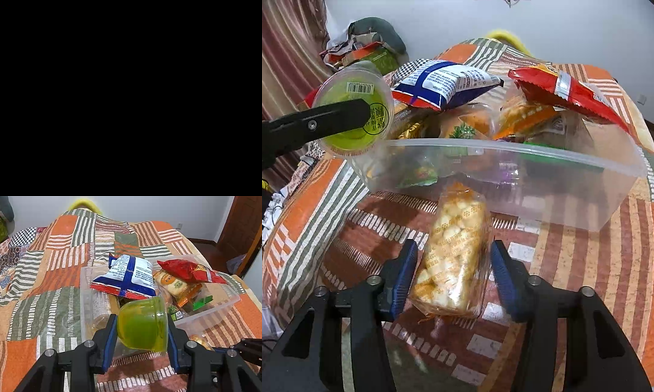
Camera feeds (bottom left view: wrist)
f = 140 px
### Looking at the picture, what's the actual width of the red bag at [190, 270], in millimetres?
Roughly 37 mm.

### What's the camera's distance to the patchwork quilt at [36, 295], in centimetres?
Roughly 26.5 cm.

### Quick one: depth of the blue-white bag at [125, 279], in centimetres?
Roughly 18.4 cm.

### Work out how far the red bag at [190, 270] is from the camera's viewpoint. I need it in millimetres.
Roughly 211 mm.

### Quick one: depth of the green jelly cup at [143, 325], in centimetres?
Roughly 9.8 cm.

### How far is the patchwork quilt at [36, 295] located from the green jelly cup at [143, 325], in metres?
Roughly 0.310 m.

